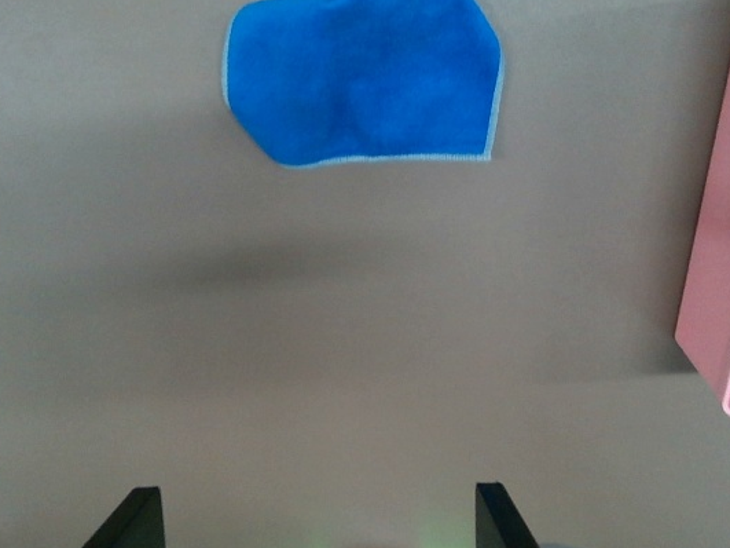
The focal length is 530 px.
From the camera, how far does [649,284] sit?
0.497 metres

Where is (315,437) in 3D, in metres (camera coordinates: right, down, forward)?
(-0.054, 0.179, 0.576)

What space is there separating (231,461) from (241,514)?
0.082m

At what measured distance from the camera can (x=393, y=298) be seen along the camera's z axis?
508 millimetres

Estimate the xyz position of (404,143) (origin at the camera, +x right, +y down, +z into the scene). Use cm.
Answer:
(3.3, -10.9, 45.2)

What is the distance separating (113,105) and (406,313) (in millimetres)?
315

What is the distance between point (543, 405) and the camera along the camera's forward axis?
0.553m

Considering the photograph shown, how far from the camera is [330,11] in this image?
404mm

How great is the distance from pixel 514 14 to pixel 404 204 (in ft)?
0.554

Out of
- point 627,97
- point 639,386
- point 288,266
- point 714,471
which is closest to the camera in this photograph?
point 627,97

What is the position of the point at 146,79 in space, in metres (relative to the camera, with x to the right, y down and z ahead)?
(-0.179, -0.159, 0.438)

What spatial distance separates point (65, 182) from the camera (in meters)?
0.473

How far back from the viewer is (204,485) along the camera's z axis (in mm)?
609

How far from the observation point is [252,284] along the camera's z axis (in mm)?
507

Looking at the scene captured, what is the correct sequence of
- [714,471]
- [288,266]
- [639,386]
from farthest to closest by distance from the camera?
[714,471] → [639,386] → [288,266]

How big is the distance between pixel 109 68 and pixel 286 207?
181 millimetres

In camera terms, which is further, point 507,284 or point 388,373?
point 388,373

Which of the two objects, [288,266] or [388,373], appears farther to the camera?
[388,373]

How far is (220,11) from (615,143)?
1.101 ft

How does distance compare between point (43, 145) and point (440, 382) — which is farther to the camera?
point (440, 382)

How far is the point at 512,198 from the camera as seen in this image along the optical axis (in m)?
0.469

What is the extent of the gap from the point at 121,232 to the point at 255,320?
148 millimetres

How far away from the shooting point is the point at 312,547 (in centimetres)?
64.5
